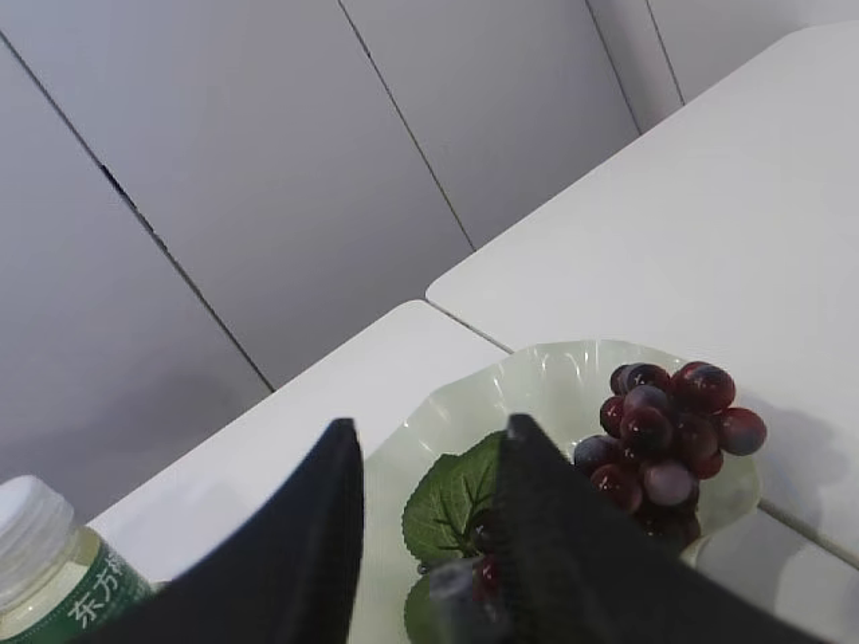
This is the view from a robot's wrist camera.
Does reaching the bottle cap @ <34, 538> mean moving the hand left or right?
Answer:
The lateral correction needed for the bottle cap @ <34, 538> is to the left.
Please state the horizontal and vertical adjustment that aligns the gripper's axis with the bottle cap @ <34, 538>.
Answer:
Aligning the claw with the bottle cap @ <34, 538> in the end effector's frame takes 11.7cm to the left and 7.6cm down.
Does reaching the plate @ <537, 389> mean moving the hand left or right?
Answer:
The lateral correction needed for the plate @ <537, 389> is to the right.
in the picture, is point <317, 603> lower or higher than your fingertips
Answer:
In the picture, point <317, 603> appears lower than the fingertips.
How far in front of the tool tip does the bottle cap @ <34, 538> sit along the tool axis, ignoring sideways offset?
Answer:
The approach-axis offset between the TCP and the bottle cap @ <34, 538> is 5.6cm.
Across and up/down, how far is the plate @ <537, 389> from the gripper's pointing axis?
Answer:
The in-plane displacement from the gripper axis to the plate @ <537, 389> amounts to 7.4cm to the right and 15.0cm down.
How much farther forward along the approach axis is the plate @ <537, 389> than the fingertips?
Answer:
The axial distance from the jaws to the plate @ <537, 389> is 24.8cm.
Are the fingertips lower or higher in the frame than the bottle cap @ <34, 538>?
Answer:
In the frame, the fingertips appear higher than the bottle cap @ <34, 538>.
